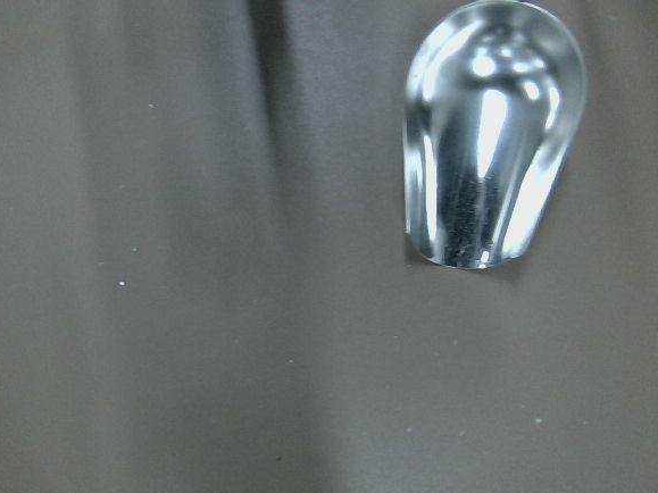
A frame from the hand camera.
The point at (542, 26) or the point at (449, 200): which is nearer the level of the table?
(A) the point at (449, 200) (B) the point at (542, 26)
A
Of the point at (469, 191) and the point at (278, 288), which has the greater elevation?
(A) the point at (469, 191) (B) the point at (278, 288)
A
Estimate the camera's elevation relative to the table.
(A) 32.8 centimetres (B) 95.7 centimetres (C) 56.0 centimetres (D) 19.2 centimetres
A
